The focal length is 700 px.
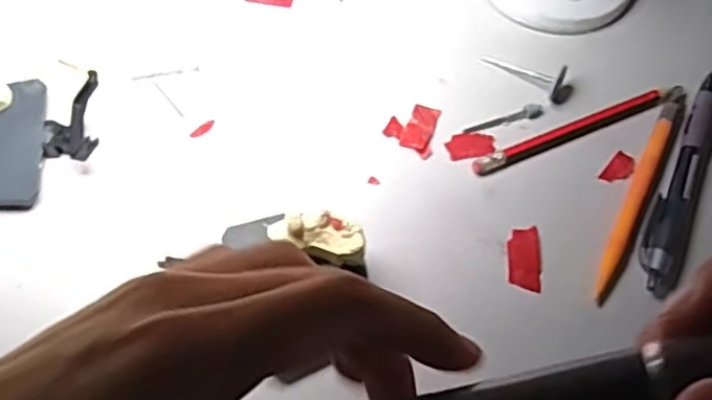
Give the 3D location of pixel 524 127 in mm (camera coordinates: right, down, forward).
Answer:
(91, -40, 387)

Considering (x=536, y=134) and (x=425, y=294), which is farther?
(x=536, y=134)

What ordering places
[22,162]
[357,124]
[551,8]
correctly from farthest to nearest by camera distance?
[551,8], [357,124], [22,162]

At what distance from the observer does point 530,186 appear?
37.2 centimetres

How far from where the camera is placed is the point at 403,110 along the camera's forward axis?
38.4 centimetres

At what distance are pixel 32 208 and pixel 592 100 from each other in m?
0.303

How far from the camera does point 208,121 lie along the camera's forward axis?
1.208ft

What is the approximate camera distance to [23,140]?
340 millimetres

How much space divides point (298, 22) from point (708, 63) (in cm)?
23.6

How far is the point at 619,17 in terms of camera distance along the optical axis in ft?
1.405

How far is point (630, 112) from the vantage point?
396 millimetres

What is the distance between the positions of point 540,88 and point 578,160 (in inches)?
1.78

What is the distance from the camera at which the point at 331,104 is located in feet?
1.258

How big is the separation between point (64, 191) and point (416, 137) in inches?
7.23

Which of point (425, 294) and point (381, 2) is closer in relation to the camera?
point (425, 294)

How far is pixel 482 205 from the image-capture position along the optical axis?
0.364 m

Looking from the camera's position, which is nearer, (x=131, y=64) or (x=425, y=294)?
(x=425, y=294)

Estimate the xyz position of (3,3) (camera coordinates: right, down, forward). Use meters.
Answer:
(-0.205, -0.114, 0.392)

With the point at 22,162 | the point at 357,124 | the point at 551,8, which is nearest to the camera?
the point at 22,162

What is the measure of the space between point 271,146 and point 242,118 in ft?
0.073

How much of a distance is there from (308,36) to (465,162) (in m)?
0.118

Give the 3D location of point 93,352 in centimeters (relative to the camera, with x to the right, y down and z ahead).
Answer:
(-6.1, 3.6, 16.1)

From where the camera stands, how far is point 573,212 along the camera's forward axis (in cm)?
36.6
